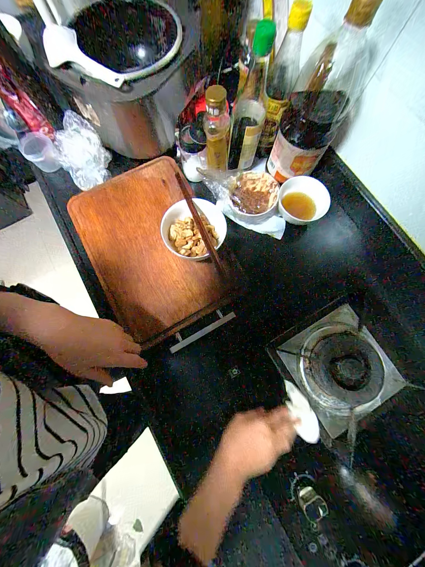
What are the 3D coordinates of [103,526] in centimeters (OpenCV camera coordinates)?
(-53.3, 118.5, 98.6)

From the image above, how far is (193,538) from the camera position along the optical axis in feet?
0.799

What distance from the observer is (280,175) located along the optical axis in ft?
1.573

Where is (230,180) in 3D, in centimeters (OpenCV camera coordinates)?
(4.0, -22.5, 44.3)

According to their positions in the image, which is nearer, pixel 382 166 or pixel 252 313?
pixel 252 313

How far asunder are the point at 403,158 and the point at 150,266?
624 millimetres

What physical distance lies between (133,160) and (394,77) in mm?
536

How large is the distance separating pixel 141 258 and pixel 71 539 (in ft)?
4.048

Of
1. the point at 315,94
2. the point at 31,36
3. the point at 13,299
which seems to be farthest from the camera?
the point at 31,36

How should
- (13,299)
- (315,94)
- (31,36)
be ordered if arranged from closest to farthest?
(13,299)
(315,94)
(31,36)

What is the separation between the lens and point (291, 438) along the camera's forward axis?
35.0cm

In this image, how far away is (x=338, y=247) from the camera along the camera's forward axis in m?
0.436

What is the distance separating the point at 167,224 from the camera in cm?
41.4

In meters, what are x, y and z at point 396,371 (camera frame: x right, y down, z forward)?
(0.368, 0.176, 0.404)

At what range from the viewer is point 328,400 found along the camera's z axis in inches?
15.49

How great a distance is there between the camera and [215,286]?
42.9 cm

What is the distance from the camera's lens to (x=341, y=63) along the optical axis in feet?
1.005

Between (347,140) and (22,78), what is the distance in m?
0.679

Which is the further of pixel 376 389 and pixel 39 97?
pixel 39 97

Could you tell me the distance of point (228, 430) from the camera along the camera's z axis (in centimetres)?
32.9

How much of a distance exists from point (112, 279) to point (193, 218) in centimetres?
21.6

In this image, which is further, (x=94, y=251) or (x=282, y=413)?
(x=94, y=251)

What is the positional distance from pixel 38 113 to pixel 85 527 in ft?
5.468
